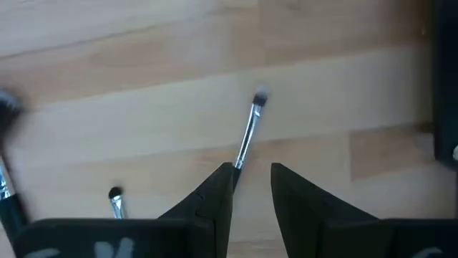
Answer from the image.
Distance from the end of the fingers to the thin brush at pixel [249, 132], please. 4.2 centimetres
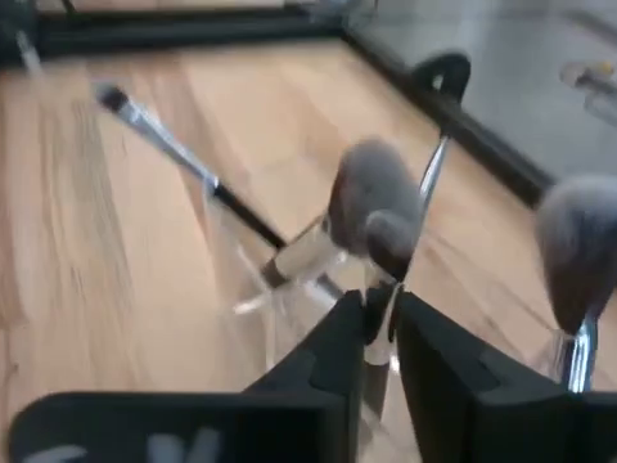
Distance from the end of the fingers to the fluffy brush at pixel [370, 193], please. 2.9 centimetres
